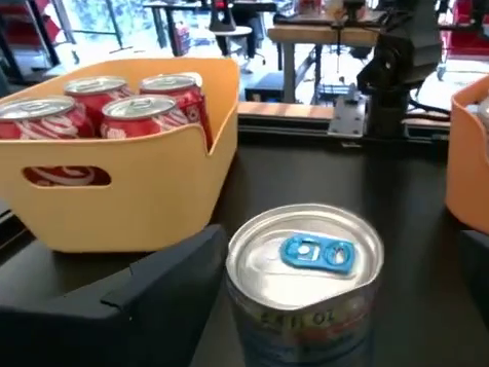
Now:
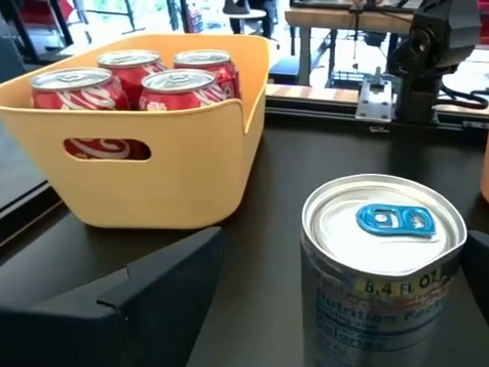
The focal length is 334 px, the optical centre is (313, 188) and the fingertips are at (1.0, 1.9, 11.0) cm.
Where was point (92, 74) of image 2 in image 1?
[56, 102]
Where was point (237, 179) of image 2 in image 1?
[204, 200]
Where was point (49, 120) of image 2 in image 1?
[7, 150]
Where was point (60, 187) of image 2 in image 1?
[24, 215]
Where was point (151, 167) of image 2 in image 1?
[113, 192]
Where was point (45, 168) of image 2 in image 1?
[7, 196]
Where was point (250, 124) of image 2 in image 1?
[215, 146]
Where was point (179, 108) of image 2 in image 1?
[137, 134]
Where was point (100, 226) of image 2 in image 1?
[67, 251]
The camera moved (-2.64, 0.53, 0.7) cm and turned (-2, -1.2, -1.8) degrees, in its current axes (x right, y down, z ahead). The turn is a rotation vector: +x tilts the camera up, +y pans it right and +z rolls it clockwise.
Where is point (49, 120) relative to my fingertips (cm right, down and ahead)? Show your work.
Match in image 1: (7, 150)
Lens distortion: small
Without the rotation = (7, 150) rotated by (2, 1.2, 1.8) degrees = (20, 130)
Parallax in x = 20 - 49 = -29 px
Pixels from centre = 20 - 313 = -293 px
Depth = (focal length * move right - pixels from centre * move ahead) / parallax = (334 * (-2.64) - (-293) * 0.7) / (-29) = (-881.76 - (-205.1)) / (-29) = -676.66 / (-29) = 23.3 cm
Right of the camera ≈ -18.7 cm
Down from the camera ≈ -4.8 cm
Offset = (right, down, depth) - fingertips = (-18.7, -4.8, 23.3) - (1.0, 1.9, 11.0) = (-19.7, -6.7, 12.3) cm
Between the fingers? no
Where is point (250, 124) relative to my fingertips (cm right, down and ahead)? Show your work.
Match in image 1: (215, 146)
Lens distortion: small
Without the rotation = (215, 146) rotated by (2, 1.2, 1.8) degrees = (224, 131)
Parallax in x = 224 - 250 = -26 px
Pixels from centre = 224 - 313 = -89 px
Depth = (focal length * move right - pixels from centre * move ahead) / parallax = (334 * (-2.64) - (-89) * 0.7) / (-26) = (-881.76 - (-62.3)) / (-26) = -819.46 / (-26) = 31.5 cm
Right of the camera = (x - centre x) * depth / focal length = (250 - 313) * 31.5 / 334 = -5.9 cm
Down from the camera = (y - centre y) * depth / focal length = (124 - 188) * 31.5 / 334 = -6.0 cm
Offset = (right, down, depth) - fingertips = (-5.9, -6.0, 31.5) - (1.0, 1.9, 11.0) = (-6.9, -7.9, 20.5) cm
Between the fingers? no
